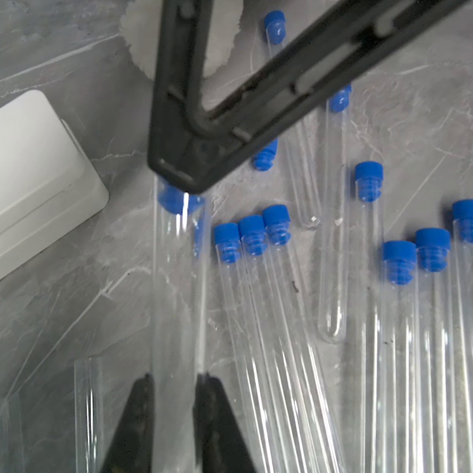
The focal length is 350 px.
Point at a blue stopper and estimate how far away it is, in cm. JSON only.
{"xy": [470, 209], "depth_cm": 19.1}
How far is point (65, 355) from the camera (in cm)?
20.4
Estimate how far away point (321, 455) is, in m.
0.17
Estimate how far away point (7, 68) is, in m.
0.30
